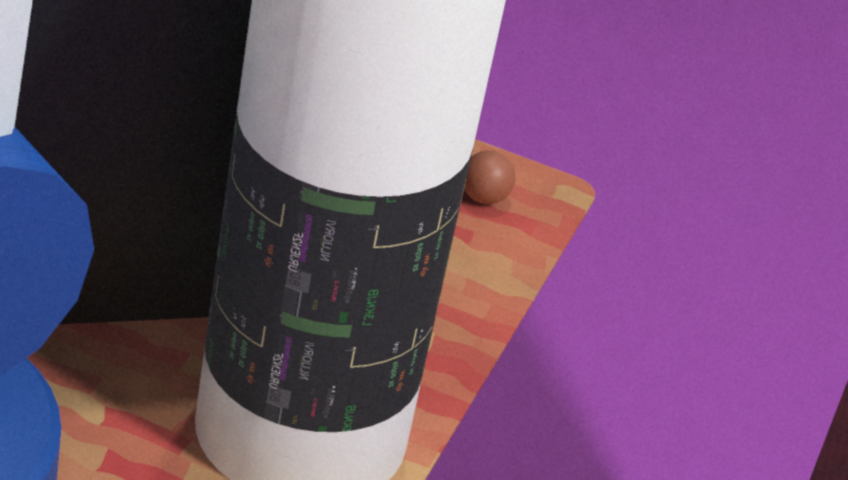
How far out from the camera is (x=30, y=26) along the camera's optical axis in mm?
811

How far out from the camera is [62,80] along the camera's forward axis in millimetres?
830

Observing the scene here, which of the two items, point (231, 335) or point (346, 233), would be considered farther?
point (231, 335)

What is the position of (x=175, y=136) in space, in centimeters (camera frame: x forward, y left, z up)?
(86.2, 10.0, 4.2)

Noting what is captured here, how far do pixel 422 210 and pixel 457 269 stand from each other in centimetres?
21.6

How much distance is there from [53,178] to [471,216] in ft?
1.131

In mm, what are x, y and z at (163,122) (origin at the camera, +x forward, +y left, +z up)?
(856, 104, 47)

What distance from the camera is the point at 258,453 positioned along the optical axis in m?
0.836

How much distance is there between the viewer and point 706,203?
2.395 metres

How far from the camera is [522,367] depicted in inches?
83.46

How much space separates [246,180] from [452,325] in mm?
201

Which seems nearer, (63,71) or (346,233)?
(346,233)

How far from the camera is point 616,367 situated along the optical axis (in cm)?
214.4

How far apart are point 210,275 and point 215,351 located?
8.7 cm

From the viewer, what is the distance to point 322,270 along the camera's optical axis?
30.54 inches

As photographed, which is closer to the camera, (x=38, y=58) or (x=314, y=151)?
(x=314, y=151)

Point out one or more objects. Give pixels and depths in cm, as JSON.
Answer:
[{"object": "ball", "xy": [489, 177], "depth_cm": 101.0}]

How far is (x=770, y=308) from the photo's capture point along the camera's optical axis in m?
2.262
